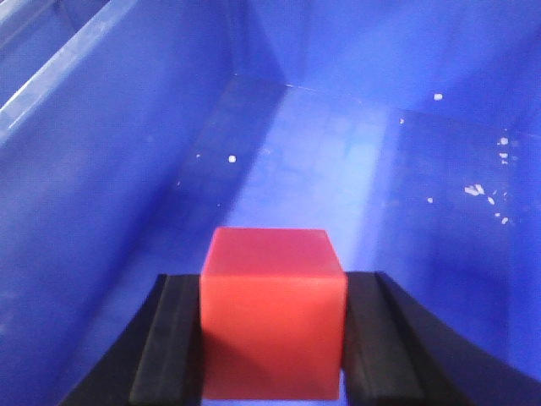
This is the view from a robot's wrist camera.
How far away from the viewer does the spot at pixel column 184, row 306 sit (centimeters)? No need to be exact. 10
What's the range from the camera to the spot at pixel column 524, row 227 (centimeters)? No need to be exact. 36
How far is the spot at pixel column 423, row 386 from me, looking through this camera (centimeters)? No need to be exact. 8
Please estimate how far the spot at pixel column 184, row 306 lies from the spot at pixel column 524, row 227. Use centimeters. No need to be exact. 35
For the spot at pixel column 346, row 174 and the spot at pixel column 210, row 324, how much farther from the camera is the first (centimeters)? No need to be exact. 31
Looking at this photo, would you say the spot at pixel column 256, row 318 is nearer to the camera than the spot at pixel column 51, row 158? Yes.
